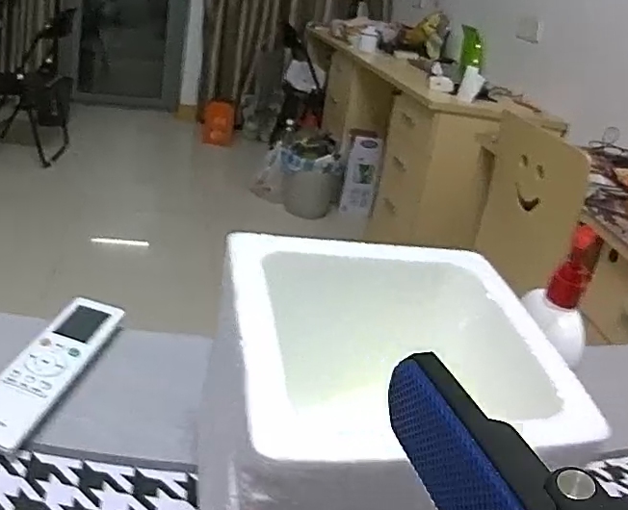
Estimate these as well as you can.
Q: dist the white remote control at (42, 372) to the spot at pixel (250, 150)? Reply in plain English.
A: From the white remote control at (42, 372) to the spot at pixel (250, 150) it is 3.07 m.
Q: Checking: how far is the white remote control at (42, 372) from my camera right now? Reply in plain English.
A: The camera is separated from the white remote control at (42, 372) by 0.40 m.
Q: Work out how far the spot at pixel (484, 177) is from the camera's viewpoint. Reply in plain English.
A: The spot at pixel (484, 177) lies at roughly 1.55 m from the camera.
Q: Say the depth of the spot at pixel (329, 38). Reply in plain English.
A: From the viewpoint of this photo, the spot at pixel (329, 38) is 3.00 m away.
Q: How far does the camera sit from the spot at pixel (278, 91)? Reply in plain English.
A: From where the picture was taken, the spot at pixel (278, 91) is about 3.34 m away.
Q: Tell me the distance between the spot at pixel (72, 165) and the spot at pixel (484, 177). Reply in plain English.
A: The spot at pixel (72, 165) and the spot at pixel (484, 177) are 2.04 m apart.
